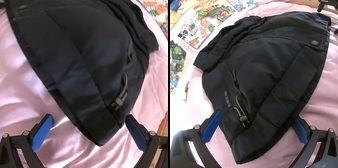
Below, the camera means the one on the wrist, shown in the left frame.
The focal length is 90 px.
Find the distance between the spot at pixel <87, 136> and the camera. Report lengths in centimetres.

10.6 centimetres

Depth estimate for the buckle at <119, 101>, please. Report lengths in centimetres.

12.6 centimetres

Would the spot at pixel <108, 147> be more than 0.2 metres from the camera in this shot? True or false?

false

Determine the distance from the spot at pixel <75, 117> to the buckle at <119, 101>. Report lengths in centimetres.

7.1 centimetres

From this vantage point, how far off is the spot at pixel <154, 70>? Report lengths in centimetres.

27.6 centimetres

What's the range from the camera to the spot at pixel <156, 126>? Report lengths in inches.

7.6 inches

